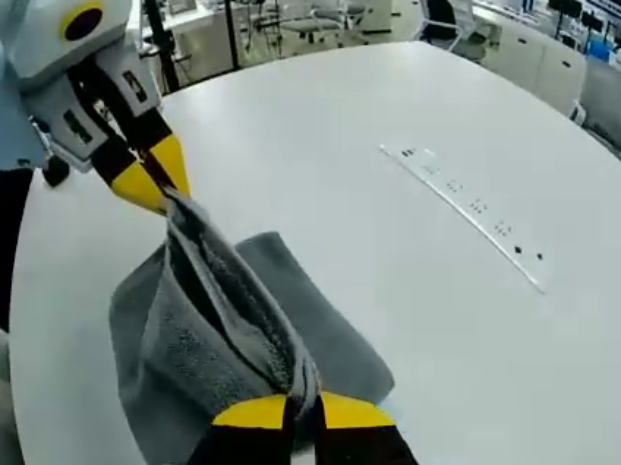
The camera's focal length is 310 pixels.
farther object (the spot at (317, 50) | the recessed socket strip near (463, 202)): the spot at (317, 50)
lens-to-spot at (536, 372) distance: 20.4 centimeters
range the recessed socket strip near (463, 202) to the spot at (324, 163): 18.3 centimeters
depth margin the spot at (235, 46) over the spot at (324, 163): 129.5 centimeters
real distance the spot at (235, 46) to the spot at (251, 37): 98.5 centimeters
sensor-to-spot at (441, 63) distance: 70.4 centimeters
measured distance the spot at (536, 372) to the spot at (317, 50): 333.6 centimeters
